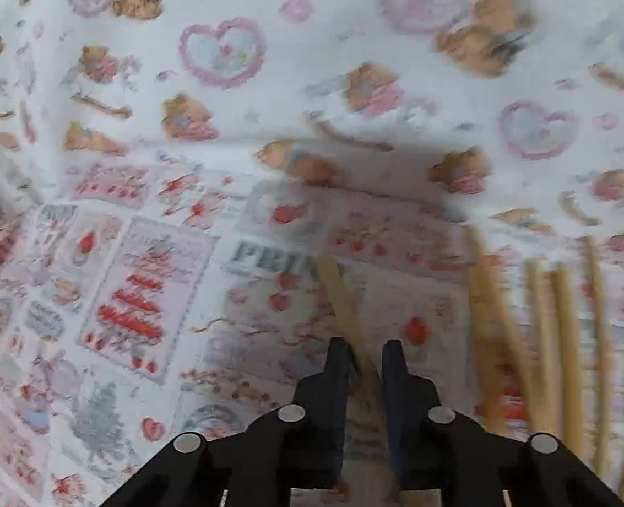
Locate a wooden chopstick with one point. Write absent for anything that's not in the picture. x=342, y=294
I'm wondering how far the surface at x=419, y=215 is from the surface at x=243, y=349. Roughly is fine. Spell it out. eleven centimetres
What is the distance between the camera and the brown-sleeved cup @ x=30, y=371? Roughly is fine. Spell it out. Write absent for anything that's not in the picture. absent
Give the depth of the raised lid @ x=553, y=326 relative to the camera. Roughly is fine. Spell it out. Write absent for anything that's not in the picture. absent
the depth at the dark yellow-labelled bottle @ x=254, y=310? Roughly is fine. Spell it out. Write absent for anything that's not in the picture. absent
